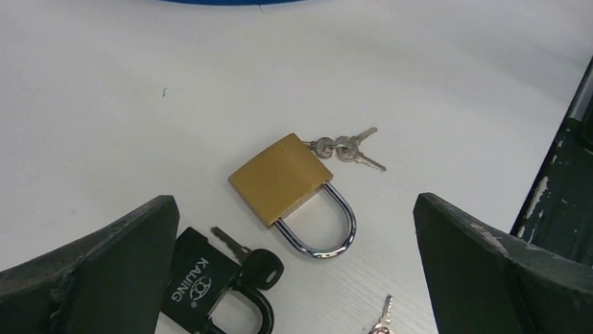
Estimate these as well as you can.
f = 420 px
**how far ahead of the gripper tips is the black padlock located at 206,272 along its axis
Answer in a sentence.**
Projected onto the approach axis, the distance from the fingertips to the black padlock located at 206,272 comes to 3.2 centimeters.

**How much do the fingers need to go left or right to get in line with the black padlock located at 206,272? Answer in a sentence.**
The left-right offset of the black padlock located at 206,272 with respect to the end effector is 6.1 centimeters to the left.

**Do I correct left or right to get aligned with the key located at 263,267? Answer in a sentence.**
Measured against the claw, the key located at 263,267 lies left.

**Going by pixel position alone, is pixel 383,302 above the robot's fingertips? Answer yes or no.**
No.

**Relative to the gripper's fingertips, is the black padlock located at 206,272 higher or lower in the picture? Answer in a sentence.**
The black padlock located at 206,272 is lower in the picture.

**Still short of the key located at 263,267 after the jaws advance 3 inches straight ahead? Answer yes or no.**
no

